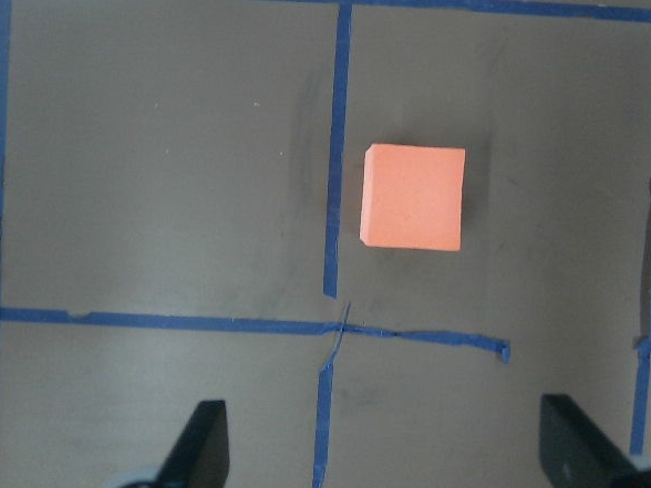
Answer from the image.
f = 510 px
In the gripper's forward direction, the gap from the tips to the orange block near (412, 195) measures 6.4 inches.
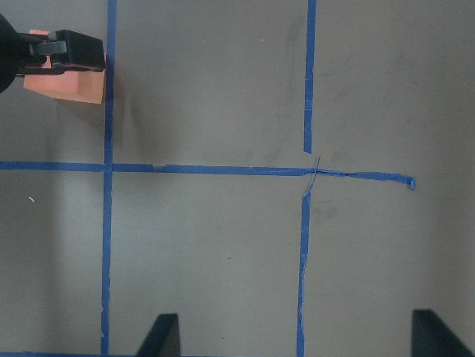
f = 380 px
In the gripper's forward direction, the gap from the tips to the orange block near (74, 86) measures 10.4 inches.
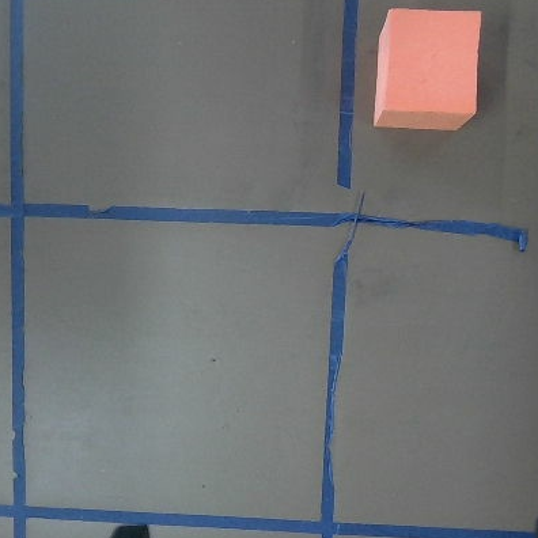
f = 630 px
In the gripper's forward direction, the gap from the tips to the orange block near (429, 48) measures 10.1 inches.
